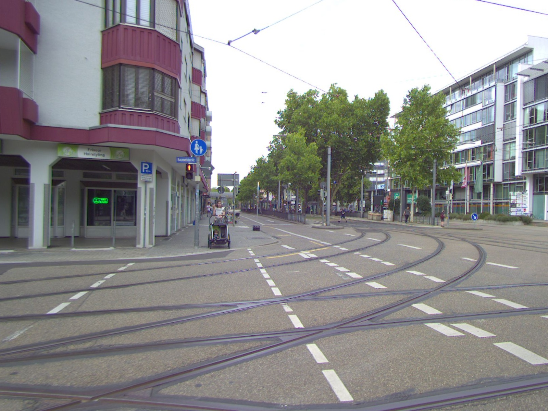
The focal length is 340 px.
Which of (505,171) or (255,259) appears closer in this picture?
(255,259)

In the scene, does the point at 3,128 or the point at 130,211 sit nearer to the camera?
the point at 3,128

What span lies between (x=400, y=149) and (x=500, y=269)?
28830mm

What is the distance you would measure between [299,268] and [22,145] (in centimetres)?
994

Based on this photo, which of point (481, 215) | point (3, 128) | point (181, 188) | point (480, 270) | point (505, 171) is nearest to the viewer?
point (480, 270)

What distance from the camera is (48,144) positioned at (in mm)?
11535

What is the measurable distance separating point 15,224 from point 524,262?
60.8 ft

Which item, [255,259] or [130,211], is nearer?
[255,259]

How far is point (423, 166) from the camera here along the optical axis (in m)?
37.4

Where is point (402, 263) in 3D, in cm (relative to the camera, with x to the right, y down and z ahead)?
(357, 155, 919)

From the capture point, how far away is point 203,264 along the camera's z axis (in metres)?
8.59

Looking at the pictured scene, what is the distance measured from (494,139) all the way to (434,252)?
183 feet

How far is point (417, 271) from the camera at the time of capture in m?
7.93

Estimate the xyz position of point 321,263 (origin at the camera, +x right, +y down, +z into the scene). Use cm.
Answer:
(126, 147, 886)

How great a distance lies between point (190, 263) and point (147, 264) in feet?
3.42

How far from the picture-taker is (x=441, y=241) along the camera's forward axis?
15.1 m

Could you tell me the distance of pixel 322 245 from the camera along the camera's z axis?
13046mm

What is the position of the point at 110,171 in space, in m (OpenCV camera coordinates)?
(-7.41, -1.48, 15.67)

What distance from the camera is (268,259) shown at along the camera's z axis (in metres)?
9.46

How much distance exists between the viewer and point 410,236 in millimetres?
17354

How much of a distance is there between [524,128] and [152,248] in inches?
2286

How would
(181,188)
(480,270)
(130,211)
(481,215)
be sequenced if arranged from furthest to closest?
(481,215) > (181,188) > (130,211) > (480,270)

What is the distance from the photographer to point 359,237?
16.0 m
